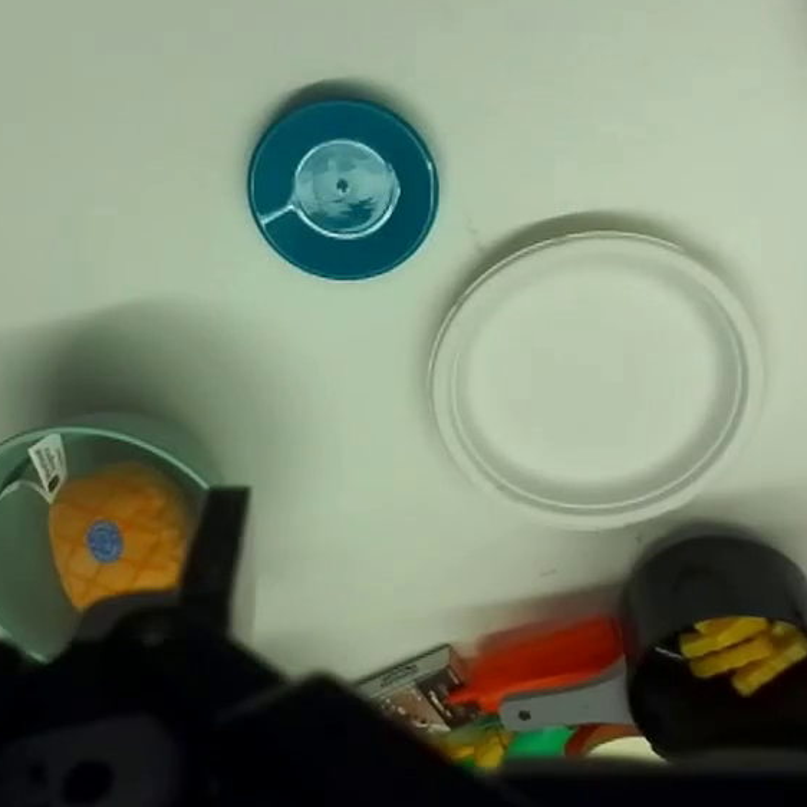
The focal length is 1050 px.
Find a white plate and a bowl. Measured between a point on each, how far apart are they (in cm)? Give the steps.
White plate: pixel (595, 349), depth ≈ 57.0 cm
Bowl: pixel (2, 562), depth ≈ 60.0 cm
Gap across the image ≈ 35.1 cm
Depth gap = 60.0 − 57.0 = 3.0 cm
Straight-line distance = √(gap across the image² + depth gap²) = √(35.1² + 3.0²) = 35.2 cm
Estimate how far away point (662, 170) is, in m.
0.53
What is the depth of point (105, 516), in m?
0.57
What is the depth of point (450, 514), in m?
0.63
